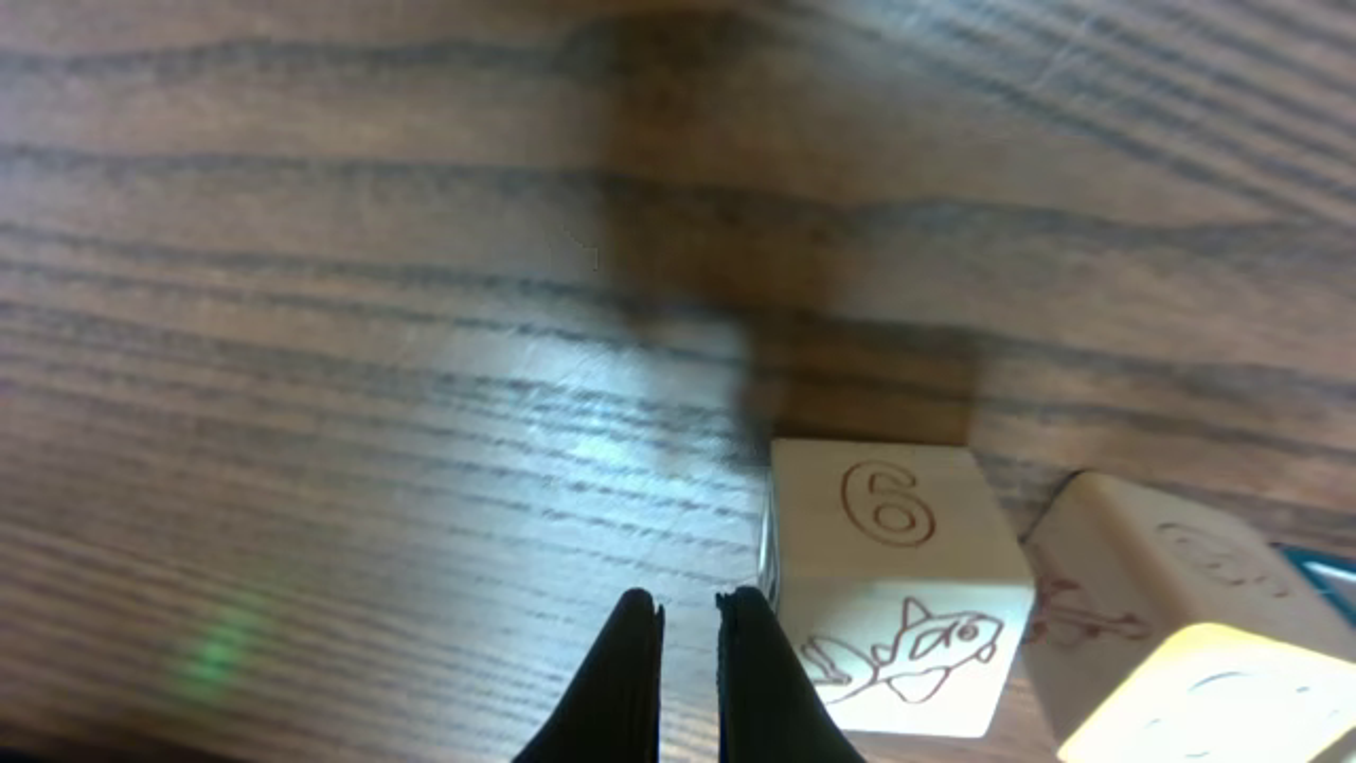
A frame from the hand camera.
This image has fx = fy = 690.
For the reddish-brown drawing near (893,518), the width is one centimetre.
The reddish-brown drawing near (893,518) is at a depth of nine centimetres.
